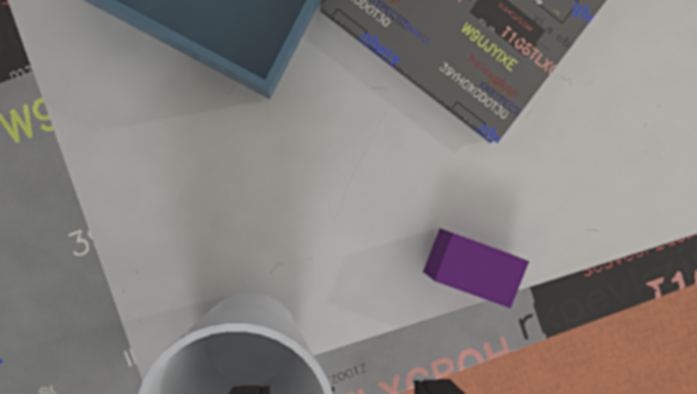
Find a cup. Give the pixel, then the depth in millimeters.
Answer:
[227,366], 320 millimeters

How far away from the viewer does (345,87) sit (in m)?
0.322

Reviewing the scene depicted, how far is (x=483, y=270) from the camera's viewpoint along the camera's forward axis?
31.1 centimetres

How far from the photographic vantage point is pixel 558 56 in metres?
0.324

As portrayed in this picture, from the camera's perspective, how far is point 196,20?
1.009ft

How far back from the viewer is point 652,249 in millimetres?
349

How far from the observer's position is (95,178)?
30.9 cm

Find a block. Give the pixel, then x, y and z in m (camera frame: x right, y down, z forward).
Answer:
(475,268), at (0.065, 0.037, 0.311)

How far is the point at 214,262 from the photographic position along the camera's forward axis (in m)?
0.319

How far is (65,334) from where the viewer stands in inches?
12.29
